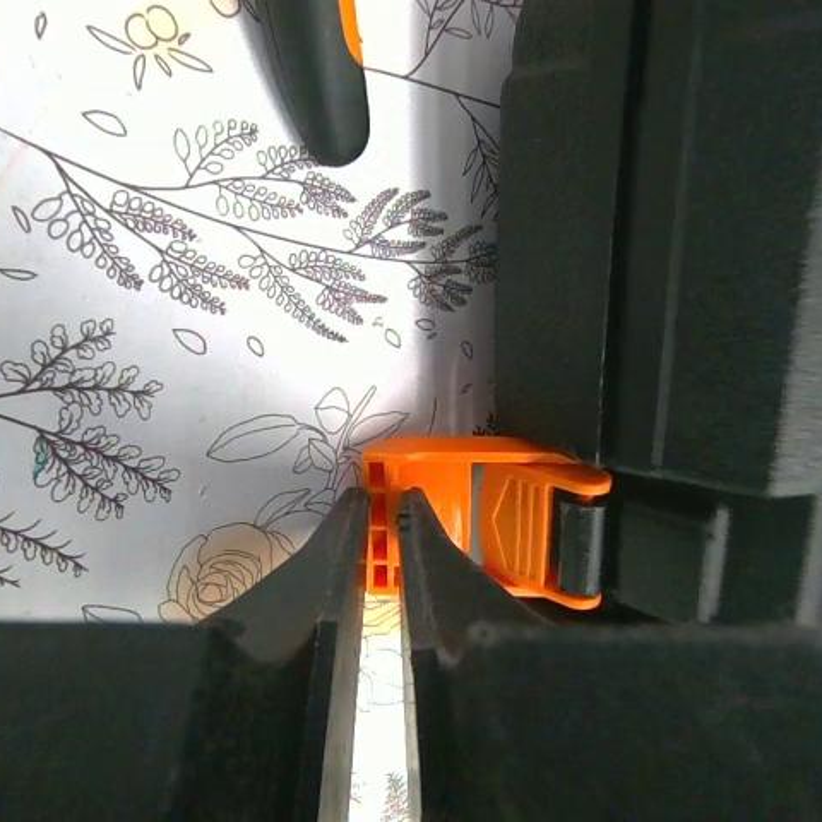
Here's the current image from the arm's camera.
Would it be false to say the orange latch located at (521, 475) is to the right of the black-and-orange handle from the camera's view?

No

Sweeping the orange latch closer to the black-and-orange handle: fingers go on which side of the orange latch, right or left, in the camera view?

Right

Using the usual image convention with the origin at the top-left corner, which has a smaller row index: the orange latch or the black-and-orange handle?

The black-and-orange handle

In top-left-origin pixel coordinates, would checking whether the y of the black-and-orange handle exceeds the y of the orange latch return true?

No

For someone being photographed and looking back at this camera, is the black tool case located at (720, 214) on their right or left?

Left

